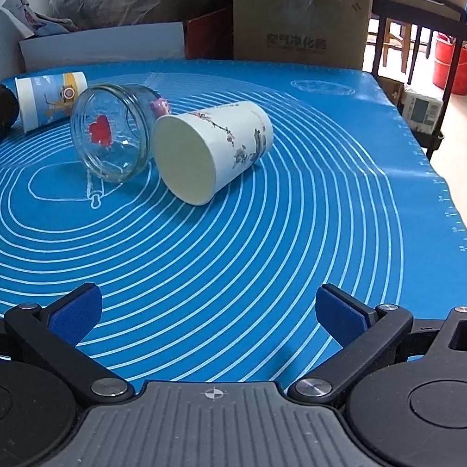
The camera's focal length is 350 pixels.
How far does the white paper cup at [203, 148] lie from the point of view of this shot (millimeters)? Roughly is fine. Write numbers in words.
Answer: two hundred twenty-two millimetres
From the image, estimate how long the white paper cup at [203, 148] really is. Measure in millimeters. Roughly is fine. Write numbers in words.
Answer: ninety-three millimetres
